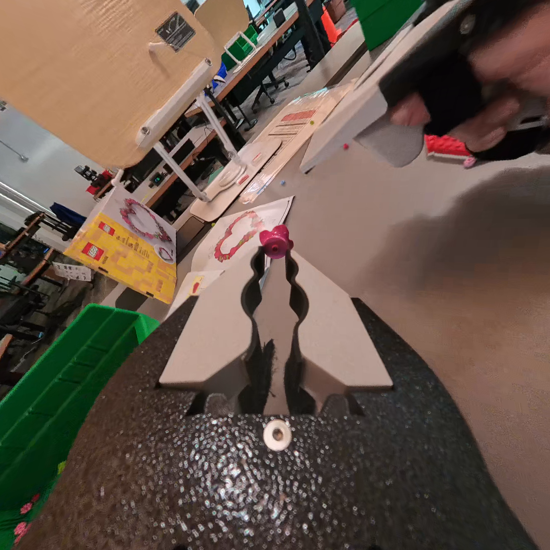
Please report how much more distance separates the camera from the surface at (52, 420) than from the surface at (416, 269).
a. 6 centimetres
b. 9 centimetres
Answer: b.
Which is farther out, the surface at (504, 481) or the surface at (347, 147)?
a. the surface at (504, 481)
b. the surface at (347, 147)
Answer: b.
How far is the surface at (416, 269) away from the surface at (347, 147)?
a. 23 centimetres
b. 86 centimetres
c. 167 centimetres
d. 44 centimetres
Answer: a.
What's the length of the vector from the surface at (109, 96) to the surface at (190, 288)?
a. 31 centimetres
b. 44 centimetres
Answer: a.
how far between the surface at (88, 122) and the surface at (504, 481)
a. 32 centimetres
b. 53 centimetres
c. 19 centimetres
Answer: b.
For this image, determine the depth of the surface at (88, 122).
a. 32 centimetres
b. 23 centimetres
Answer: a.
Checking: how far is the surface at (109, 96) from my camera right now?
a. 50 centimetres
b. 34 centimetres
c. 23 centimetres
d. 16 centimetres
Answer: b.
